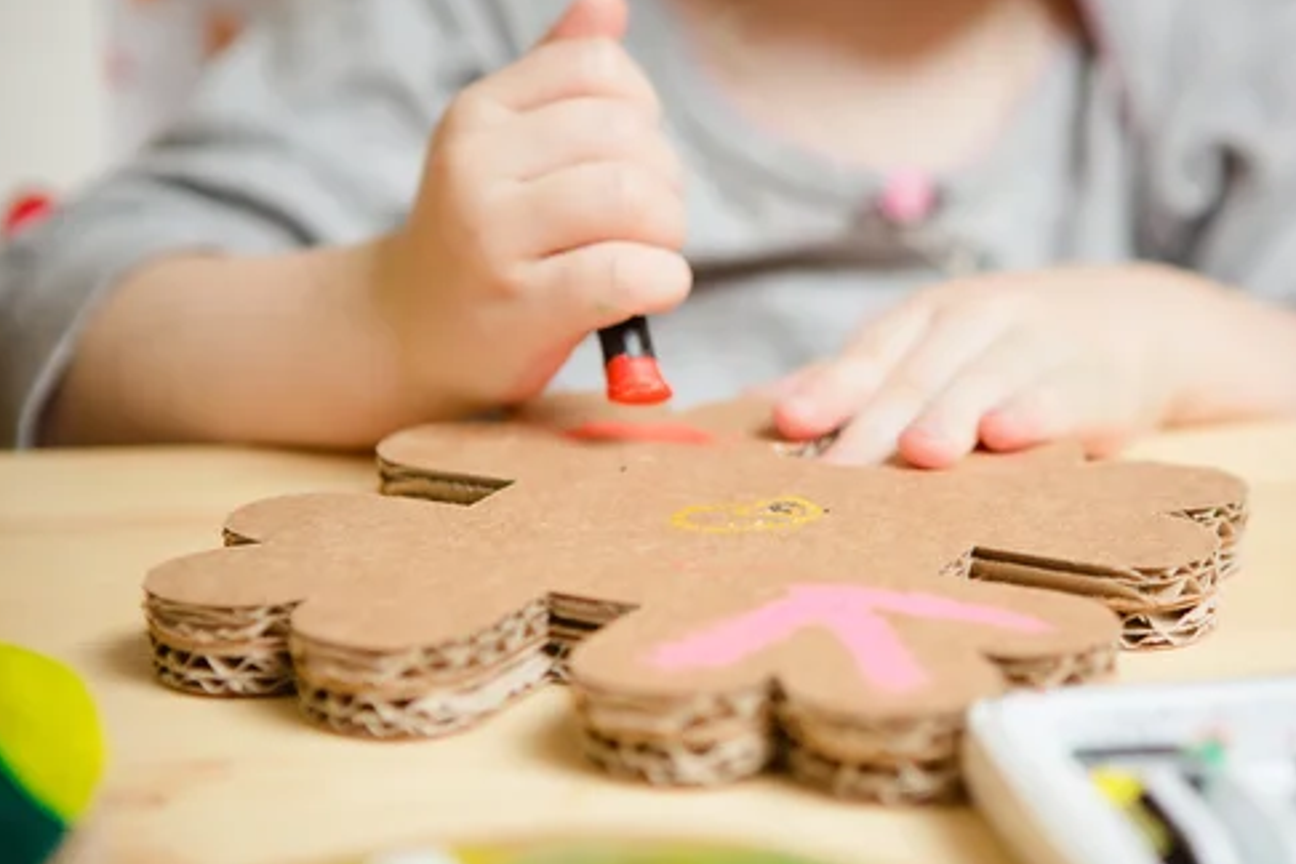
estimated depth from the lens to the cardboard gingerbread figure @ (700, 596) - 48 cm
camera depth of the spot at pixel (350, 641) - 46 cm
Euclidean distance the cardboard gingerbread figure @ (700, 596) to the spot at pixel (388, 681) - 6 cm
